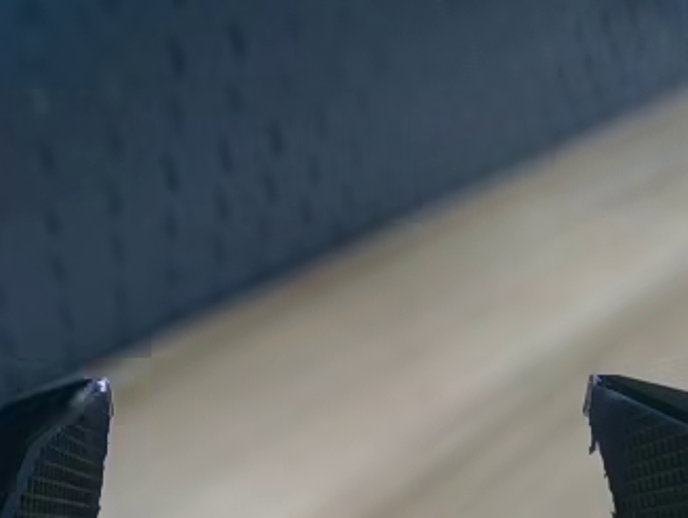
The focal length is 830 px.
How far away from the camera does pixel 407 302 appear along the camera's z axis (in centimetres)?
39.7

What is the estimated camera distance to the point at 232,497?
311 mm

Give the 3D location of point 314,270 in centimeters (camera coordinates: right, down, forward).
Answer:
(-1.5, 0.6, 40.2)

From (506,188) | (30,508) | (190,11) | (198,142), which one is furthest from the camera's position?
(506,188)

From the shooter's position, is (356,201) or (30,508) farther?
(356,201)

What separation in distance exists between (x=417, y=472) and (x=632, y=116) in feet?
1.033

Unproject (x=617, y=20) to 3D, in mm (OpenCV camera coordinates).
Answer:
(143, -125, 457)

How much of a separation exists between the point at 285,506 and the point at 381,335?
9.8 cm

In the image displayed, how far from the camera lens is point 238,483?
315mm

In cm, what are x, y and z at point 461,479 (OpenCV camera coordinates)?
(4.7, 8.9, 33.2)

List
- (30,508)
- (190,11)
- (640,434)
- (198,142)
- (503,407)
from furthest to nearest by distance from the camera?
(503,407), (198,142), (190,11), (640,434), (30,508)

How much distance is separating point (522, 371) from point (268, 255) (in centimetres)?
12.6

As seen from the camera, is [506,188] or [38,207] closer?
[38,207]

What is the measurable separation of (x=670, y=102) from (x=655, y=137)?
49mm

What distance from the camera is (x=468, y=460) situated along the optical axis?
0.339 m

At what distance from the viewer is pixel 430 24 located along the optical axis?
1.143 ft

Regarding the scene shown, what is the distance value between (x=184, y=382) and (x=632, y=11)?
309 mm

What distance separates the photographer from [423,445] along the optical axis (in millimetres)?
341

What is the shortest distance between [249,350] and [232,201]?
0.068 metres

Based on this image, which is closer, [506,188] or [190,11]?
[190,11]

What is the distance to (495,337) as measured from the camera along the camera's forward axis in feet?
1.276

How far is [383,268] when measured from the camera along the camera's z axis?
1.347ft

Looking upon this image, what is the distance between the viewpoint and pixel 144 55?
26.1cm
